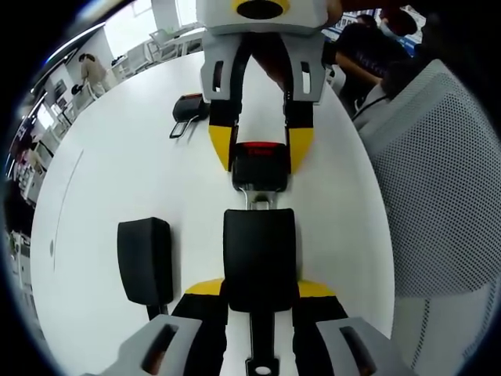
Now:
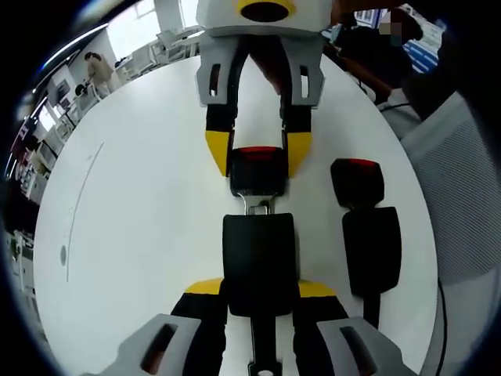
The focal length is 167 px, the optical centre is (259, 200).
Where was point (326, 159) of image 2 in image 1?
hidden
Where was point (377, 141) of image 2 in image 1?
[323, 129]
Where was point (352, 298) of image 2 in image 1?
hidden
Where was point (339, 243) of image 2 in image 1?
hidden
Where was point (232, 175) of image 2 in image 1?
moved
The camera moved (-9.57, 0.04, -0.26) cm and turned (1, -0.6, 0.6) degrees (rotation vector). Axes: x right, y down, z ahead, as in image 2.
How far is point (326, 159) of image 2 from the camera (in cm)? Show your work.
In image 1: hidden, so can't triangulate
Depth ≈ 18.0 cm
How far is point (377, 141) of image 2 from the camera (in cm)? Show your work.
In image 1: (323, 129)
Lens distortion: too large to triangulate
Depth ≈ 19.5 cm
